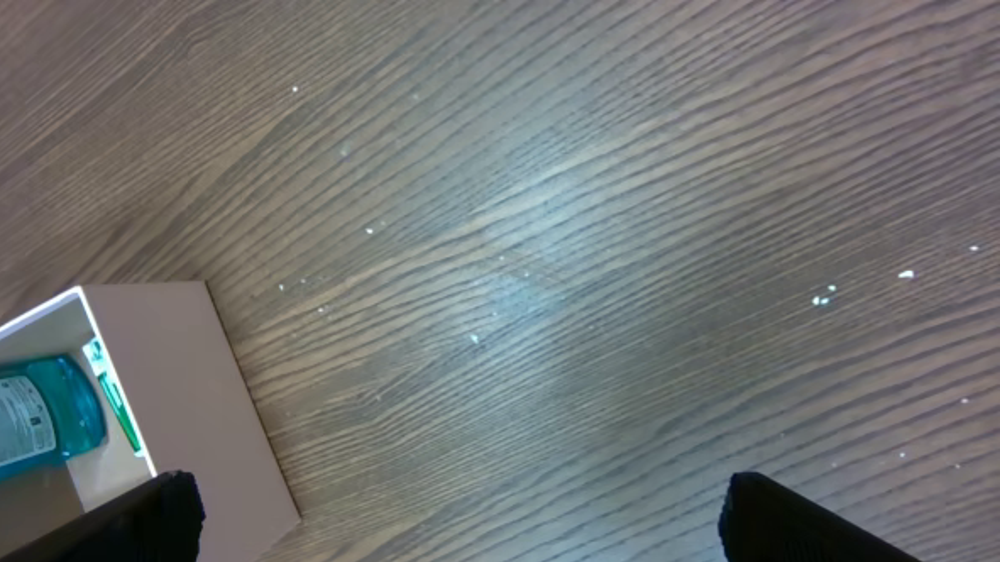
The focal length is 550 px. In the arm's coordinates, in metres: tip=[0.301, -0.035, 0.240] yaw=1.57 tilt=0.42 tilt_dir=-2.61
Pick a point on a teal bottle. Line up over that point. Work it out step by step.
Teal bottle: at (9, 417)
Going straight down, the gripper lands at: (547, 332)
Gap right in the image ≈ -0.347 m
Gap up in the image ≈ -0.060 m
Image right, in the arm's axes = (cos(yaw), sin(yaw)) = (cos(1.57), sin(1.57)) = (0.001, 1.000)
Image up, in the arm's axes = (-sin(yaw), cos(yaw)) = (-1.000, 0.001)
Move = gap right × image right + gap up × image up = -0.347 × (0.001, 1.000) + (-0.060) × (-1.000, 0.001) = (0.060, -0.347) m
New position = tip + move = (0.301, -0.035) + (0.060, -0.347) = (0.361, -0.382) m
Distance to move = √(0.060² + (-0.347)²) = 0.352 m
Lined up to begin with (within 0.02 m)? 0.352 ≥ 0.02, so no
